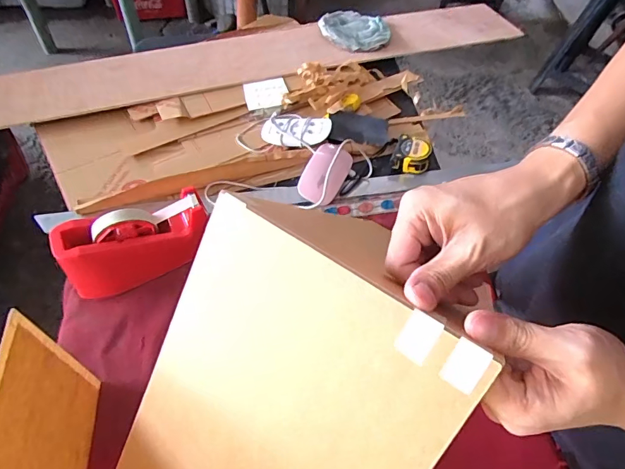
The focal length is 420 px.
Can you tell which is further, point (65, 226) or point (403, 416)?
point (65, 226)

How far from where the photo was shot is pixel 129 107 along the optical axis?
2.681 ft

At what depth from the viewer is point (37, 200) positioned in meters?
1.51

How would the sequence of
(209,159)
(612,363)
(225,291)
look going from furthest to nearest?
(209,159)
(225,291)
(612,363)

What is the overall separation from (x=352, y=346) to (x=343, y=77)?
0.73 m

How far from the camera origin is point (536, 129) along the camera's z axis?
6.429 feet

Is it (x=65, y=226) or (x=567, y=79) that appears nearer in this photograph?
(x=65, y=226)

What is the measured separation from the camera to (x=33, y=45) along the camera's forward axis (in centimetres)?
233.3

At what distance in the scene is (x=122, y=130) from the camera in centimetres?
79.7

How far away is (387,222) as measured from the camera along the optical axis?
66.9 cm

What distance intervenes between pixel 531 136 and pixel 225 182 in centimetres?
170.0

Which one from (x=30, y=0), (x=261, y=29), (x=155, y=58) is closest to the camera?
(x=155, y=58)

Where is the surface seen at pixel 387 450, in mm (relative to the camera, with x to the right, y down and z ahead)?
(45, 131, 254)

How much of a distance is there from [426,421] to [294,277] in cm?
11.6

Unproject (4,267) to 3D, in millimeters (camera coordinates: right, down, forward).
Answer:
(-1000, 106, 1364)

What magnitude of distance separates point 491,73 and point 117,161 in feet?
7.14

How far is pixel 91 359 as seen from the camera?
0.54 m

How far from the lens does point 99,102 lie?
0.81m

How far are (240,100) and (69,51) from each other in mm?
1888

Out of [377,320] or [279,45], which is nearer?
[377,320]

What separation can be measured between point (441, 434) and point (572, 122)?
8.66 inches

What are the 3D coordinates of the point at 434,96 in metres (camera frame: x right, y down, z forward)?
(0.640, -0.724, 2.205)

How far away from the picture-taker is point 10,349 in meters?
0.36
